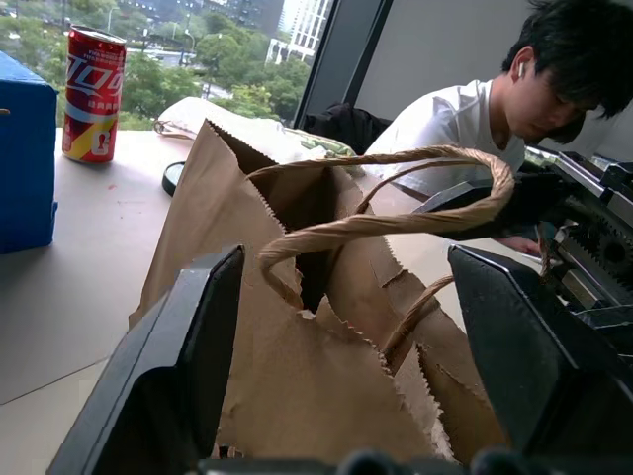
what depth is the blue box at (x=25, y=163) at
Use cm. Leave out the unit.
26.1
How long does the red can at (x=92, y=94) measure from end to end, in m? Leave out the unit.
0.141
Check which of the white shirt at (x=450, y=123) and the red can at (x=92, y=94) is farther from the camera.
white shirt
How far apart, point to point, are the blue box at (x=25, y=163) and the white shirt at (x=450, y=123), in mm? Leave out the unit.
829
